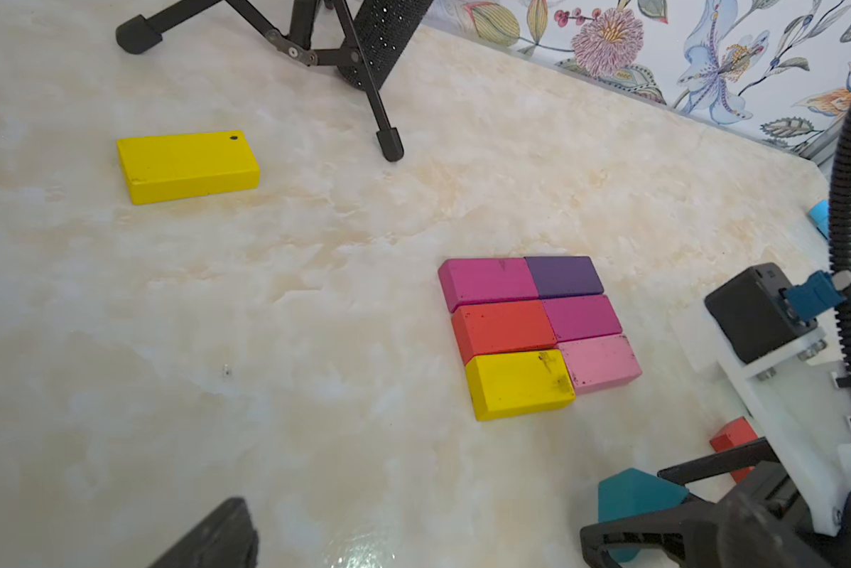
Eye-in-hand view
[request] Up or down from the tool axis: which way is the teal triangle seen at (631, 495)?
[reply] down
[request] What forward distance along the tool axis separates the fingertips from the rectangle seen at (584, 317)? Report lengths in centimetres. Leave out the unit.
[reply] 20.5
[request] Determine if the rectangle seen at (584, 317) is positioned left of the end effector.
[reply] no
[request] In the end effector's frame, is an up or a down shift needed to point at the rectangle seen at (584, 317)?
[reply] down
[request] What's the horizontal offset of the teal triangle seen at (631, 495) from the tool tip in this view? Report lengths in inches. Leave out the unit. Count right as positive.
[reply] 2.8
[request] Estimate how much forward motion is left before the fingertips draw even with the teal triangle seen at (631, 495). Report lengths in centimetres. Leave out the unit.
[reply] 10.0
